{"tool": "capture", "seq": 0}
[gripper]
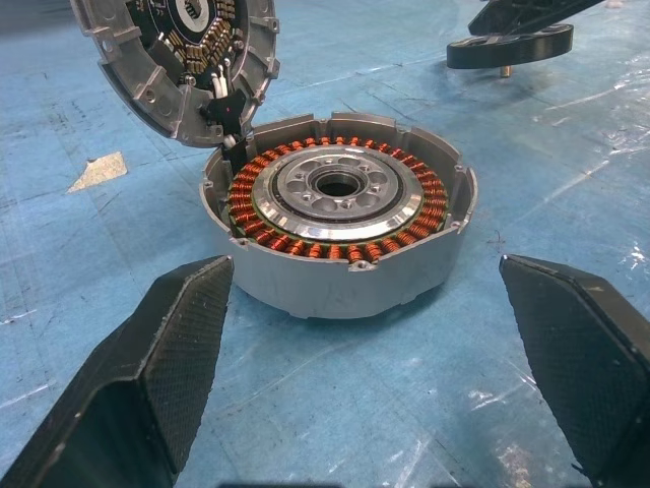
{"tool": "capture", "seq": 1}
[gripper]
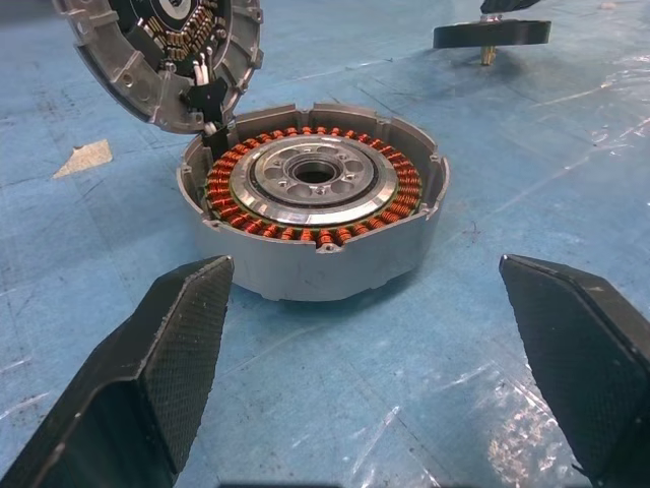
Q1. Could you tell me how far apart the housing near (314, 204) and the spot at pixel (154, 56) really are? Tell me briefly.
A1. Around 7.2 cm, point to point.

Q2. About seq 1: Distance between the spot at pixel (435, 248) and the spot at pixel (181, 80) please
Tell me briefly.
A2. Around 11.0 cm, point to point.

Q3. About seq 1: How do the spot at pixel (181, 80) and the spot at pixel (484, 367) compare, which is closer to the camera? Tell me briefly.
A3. the spot at pixel (484, 367)

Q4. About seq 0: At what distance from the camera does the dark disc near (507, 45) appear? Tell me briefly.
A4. The dark disc near (507, 45) sits about 24.0 cm away.

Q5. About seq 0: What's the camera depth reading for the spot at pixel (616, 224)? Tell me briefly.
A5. About 16.3 cm from the camera.

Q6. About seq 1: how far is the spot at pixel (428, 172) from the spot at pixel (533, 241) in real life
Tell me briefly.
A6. About 5.0 cm apart.

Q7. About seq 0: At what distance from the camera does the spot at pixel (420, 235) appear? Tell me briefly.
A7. Depth: 12.8 cm.

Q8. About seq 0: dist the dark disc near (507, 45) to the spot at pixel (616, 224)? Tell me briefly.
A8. Somewhere around 13.7 cm.

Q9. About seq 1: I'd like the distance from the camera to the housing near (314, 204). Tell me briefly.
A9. Approximately 13.5 cm.

